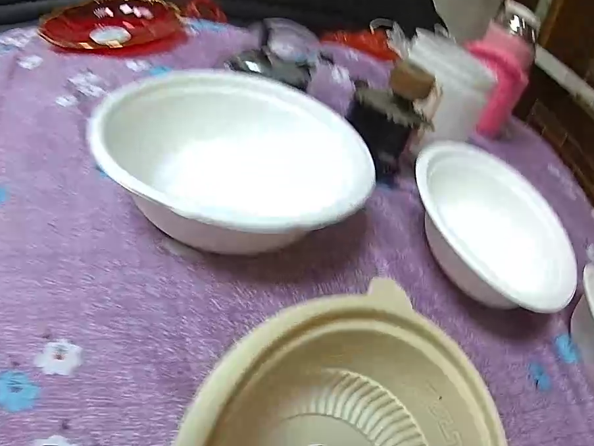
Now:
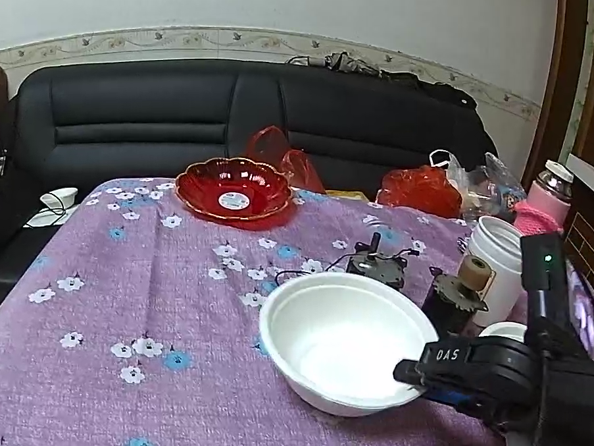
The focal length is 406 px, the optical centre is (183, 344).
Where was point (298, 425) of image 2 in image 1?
[138, 260]
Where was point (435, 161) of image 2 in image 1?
[375, 28]
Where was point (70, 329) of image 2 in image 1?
out of view
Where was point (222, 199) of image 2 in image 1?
[95, 34]
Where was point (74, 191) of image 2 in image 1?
out of view
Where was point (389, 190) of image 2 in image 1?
hidden
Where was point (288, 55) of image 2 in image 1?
out of view
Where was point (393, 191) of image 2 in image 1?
hidden
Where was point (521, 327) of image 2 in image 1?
[482, 156]
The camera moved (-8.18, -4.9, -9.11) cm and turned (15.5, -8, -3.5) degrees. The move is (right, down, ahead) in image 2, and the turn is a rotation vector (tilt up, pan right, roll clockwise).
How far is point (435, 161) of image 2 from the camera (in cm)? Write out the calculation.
In image 1: (375, 28)
Lens distortion: too large to triangulate
Depth by eye ≈ 112.5 cm
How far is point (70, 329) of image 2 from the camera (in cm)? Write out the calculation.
In image 1: out of view, so can't triangulate
Depth by eye ≈ 37.3 cm
